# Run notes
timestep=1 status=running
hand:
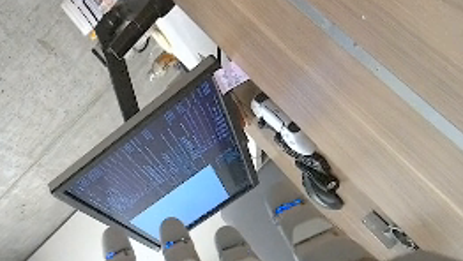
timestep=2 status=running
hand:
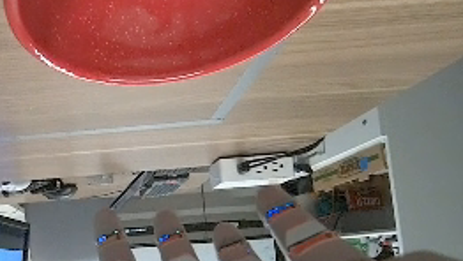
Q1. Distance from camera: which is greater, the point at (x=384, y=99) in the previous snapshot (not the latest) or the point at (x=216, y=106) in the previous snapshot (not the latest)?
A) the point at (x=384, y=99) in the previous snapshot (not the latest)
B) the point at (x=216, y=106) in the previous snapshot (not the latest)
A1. B) the point at (x=216, y=106) in the previous snapshot (not the latest)

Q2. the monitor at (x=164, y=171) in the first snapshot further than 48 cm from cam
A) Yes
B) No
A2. A) Yes

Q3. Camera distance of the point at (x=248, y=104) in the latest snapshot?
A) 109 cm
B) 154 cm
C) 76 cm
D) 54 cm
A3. D) 54 cm

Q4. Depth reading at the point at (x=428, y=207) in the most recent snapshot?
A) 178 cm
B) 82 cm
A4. A) 178 cm

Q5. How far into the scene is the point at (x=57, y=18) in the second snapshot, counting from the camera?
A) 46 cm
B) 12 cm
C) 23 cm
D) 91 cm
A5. C) 23 cm

